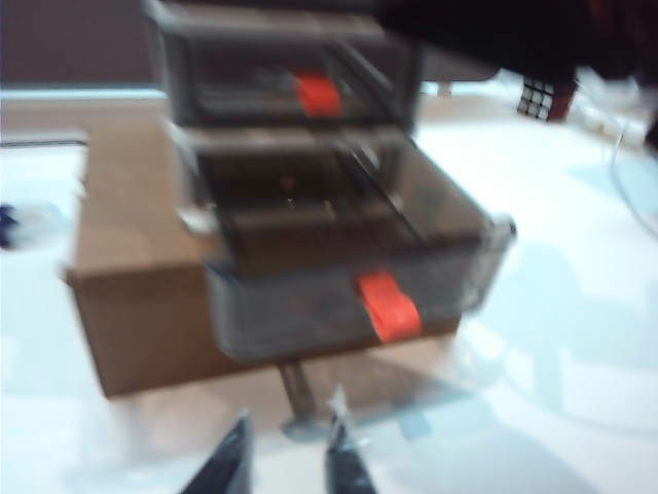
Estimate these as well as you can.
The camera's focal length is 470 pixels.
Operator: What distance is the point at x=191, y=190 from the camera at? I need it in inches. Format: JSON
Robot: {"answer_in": 9.8}
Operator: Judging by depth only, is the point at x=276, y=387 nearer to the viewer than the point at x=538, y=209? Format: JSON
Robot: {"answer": true}
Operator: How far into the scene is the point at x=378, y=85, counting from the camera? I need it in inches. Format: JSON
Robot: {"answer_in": 9.6}
